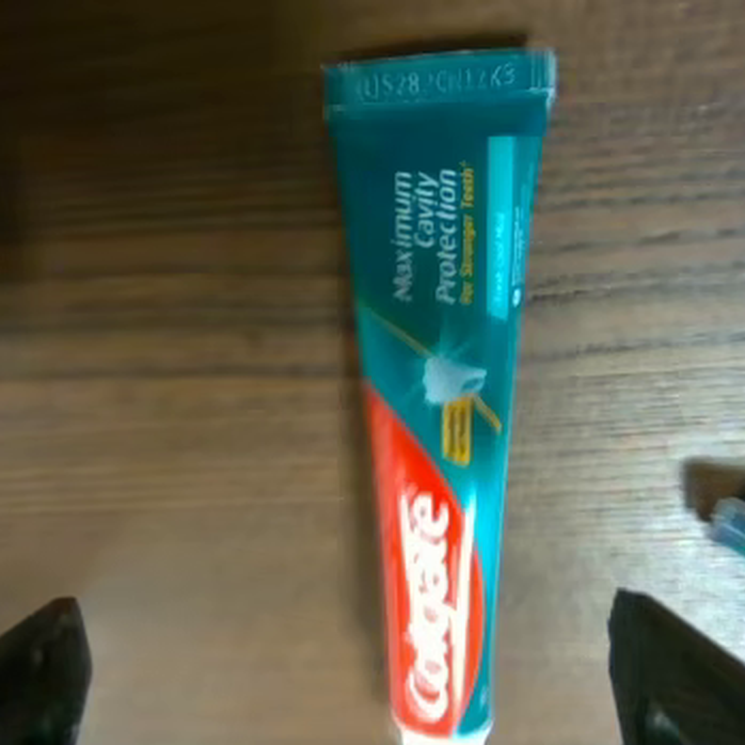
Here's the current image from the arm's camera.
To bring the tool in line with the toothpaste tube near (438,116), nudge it right.
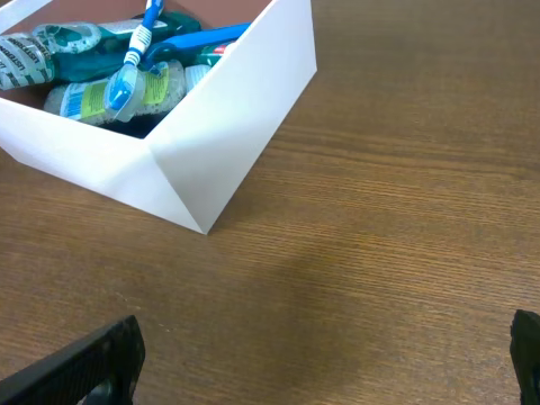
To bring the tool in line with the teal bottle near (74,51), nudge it left.
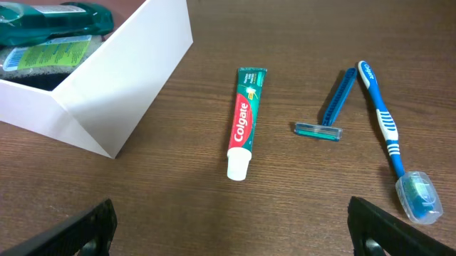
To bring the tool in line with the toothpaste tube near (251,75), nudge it right.
